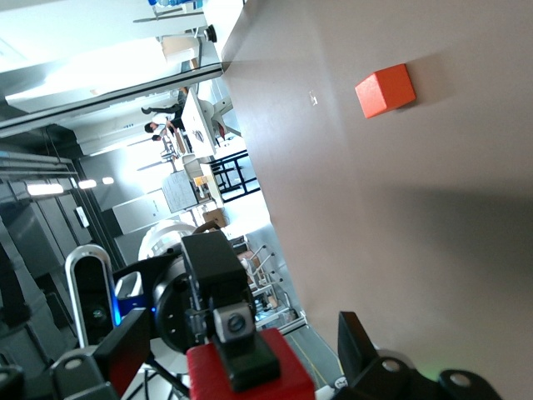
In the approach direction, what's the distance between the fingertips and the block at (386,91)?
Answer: About 26.2 cm
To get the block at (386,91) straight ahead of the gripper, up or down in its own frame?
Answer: Up
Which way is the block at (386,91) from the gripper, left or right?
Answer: Right
